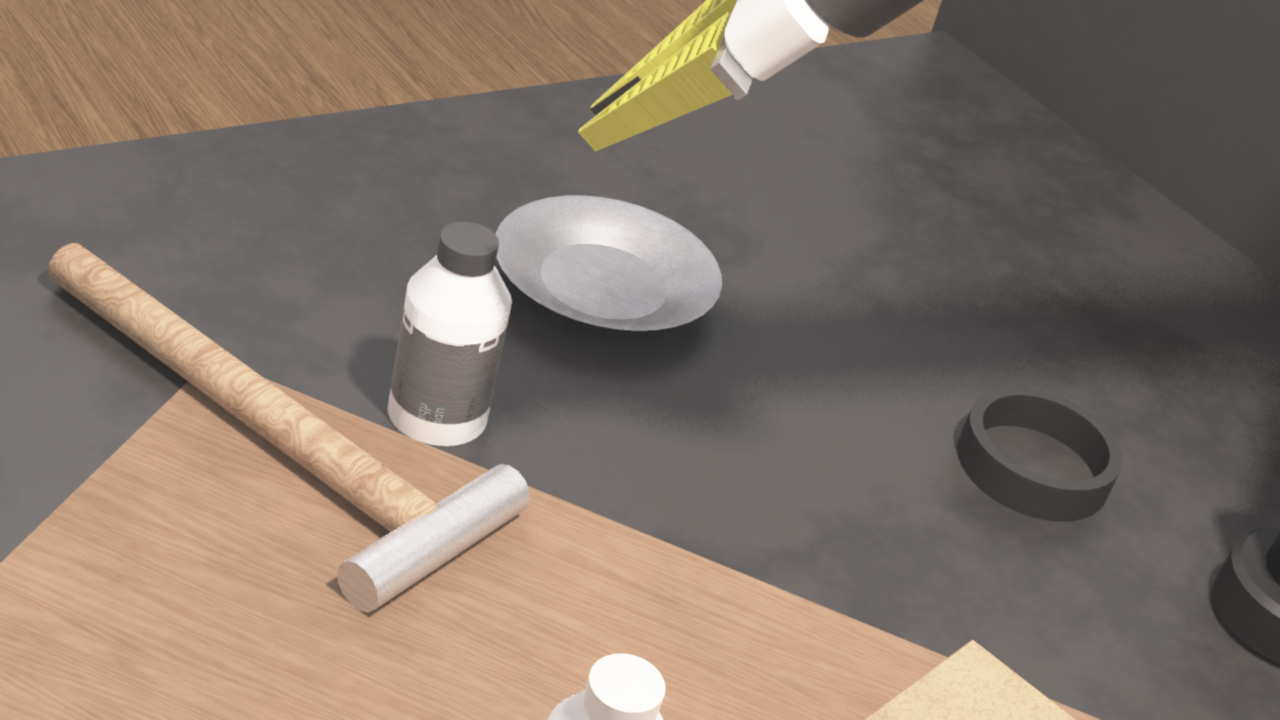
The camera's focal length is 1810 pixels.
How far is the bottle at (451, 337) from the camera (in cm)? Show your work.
True size: about 12.3 cm
Edge pixels: (433, 444), (472, 223)
Apparent size = sqrt((472 - 433)^2 + (444 - 223)^2) = 224 px
Depth = focal length * true size / apparent size = 1810 * 12.3 / 224 = 99.4 cm
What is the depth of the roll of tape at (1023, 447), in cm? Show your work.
True size: about 8.9 cm
Edge pixels: (965, 422), (1112, 485)
Apparent size = sqrt((1112 - 965)^2 + (485 - 422)^2) = 160 px
Depth = focal length * true size / apparent size = 1810 * 8.9 / 160 = 100.7 cm
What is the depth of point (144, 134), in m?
2.617
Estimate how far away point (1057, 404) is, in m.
1.077
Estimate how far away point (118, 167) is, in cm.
110.8
